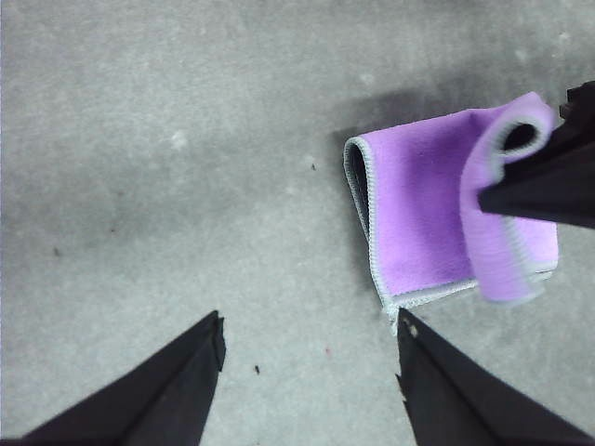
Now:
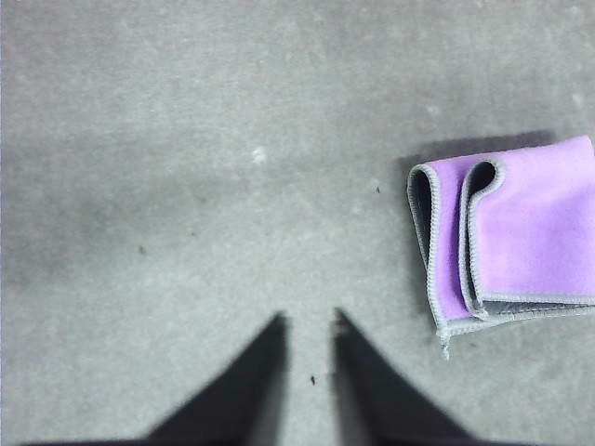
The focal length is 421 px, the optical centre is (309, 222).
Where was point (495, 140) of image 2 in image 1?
[435, 105]
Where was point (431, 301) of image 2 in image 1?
[375, 278]
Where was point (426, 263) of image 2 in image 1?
[368, 239]
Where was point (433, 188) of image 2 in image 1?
[367, 160]
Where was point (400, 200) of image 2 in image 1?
[337, 176]
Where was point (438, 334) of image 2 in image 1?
[384, 310]
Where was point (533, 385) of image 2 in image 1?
[489, 352]
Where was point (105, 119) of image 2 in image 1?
[3, 115]
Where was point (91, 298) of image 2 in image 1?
[6, 307]
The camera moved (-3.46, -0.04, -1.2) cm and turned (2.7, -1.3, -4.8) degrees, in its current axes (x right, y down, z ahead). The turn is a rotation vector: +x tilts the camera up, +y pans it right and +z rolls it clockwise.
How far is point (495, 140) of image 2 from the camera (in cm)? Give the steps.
In image 1: (435, 105)
Lens distortion: small
Without the rotation = (435, 105) rotated by (-2.7, 1.3, 4.8) degrees = (452, 137)
Disparity in x = 452 - 495 = -43 px
Pixels from centre = 452 - 309 = 143 px
Depth = (focal length × move right - pixels from centre × move ahead) / disparity = (421 × (-3.46) - 143 × (-1.2)) / (-43) = (-1456.66 - (-171.6)) / (-43) = -1285.06 / (-43) = 29.9 cm
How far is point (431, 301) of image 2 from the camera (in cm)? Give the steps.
In image 1: (375, 278)
Lens distortion: small
Without the rotation = (375, 278) rotated by (-2.7, 1.3, 4.8) degrees = (380, 304)
Disparity in x = 380 - 431 = -51 px
Pixels from centre = 380 - 309 = 71 px
Depth = (focal length × move right - pixels from centre × move ahead) / disparity = (421 × (-3.46) - 71 × (-1.2)) / (-51) = (-1456.66 - (-85.2)) / (-51) = -1371.46 / (-51) = 26.9 cm
